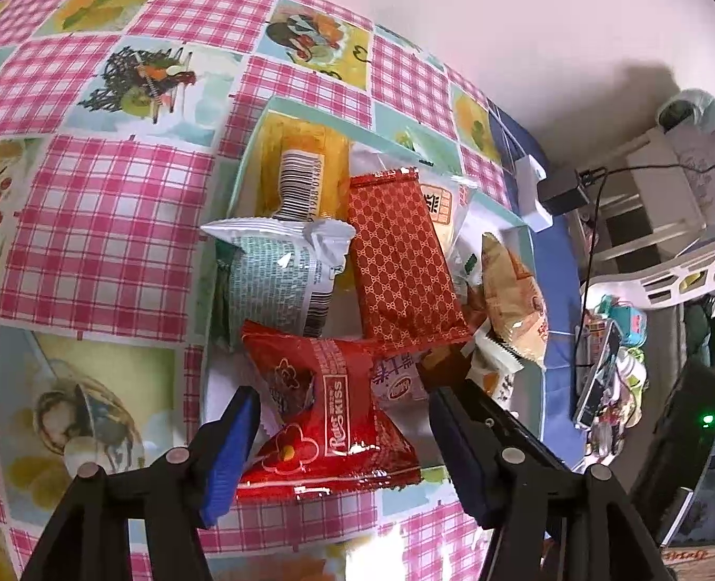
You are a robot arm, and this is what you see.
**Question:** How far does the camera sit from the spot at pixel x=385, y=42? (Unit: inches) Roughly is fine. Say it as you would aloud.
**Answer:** thirteen inches

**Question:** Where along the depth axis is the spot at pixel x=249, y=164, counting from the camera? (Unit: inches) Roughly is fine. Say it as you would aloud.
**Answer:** seven inches

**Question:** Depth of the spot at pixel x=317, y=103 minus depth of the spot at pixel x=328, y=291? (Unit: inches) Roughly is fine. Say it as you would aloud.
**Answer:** four inches

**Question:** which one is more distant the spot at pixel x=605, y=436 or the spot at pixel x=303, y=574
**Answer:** the spot at pixel x=605, y=436

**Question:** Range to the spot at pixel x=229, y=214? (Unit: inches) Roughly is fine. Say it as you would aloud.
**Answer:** seven inches

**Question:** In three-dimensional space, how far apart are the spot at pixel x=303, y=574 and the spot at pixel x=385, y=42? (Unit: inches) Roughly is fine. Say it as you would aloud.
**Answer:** twenty-two inches

